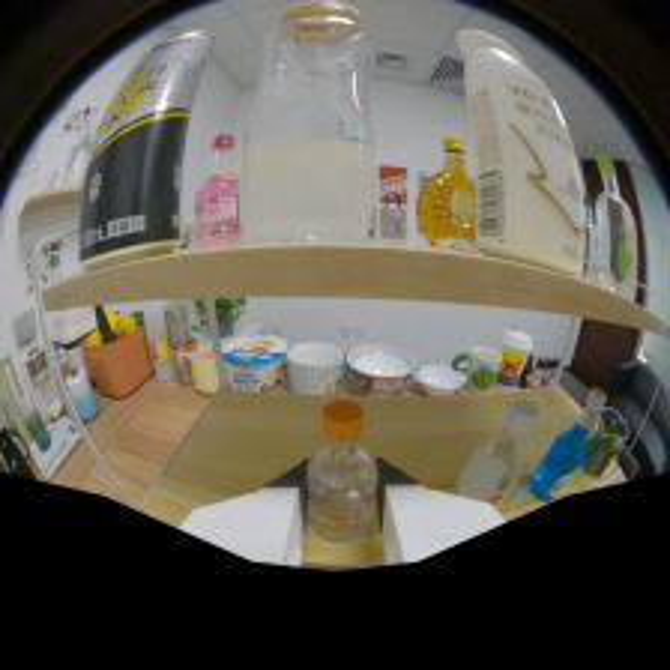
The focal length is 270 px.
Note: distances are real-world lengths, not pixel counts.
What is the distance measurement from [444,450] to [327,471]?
0.501ft

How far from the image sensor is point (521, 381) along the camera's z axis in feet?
1.858

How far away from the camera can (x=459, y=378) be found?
559mm

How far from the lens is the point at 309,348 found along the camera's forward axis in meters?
0.575

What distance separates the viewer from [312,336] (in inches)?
79.48

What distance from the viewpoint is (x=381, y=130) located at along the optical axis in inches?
56.41

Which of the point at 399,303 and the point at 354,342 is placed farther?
the point at 354,342

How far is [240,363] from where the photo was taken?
47.6cm

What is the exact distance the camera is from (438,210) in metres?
0.162

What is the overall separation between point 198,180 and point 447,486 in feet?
5.810

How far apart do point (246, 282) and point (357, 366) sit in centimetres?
51.0

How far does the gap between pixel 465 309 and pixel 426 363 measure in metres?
0.549

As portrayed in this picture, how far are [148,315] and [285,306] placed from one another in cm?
144.3

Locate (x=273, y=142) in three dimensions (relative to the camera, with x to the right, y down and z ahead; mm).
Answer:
(-18, -56, 58)

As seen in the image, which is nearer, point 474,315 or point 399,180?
point 399,180

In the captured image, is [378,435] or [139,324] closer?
[378,435]

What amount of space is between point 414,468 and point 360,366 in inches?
14.43

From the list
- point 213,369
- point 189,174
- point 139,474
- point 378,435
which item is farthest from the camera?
point 189,174

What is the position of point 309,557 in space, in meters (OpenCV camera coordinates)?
(-0.016, 0.137, 0.117)

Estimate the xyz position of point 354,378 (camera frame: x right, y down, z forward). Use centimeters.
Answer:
(3.9, 8.5, 53.0)

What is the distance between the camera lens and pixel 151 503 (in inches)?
5.08

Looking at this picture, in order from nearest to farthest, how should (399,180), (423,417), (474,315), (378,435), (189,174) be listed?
(378,435), (423,417), (189,174), (399,180), (474,315)

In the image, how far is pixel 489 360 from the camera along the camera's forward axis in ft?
1.737
